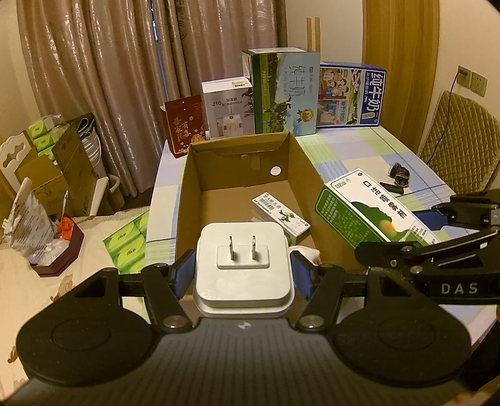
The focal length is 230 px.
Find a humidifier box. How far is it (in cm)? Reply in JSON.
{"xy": [228, 108], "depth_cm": 60.6}
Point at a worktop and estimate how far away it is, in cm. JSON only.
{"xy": [353, 150], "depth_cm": 63.9}
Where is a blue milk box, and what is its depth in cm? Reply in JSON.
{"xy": [350, 94], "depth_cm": 67.0}
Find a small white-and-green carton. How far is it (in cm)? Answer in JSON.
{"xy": [281, 217], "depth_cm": 42.7}
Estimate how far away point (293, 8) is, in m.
1.017
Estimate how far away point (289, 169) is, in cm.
51.5
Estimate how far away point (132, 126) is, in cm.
144.9
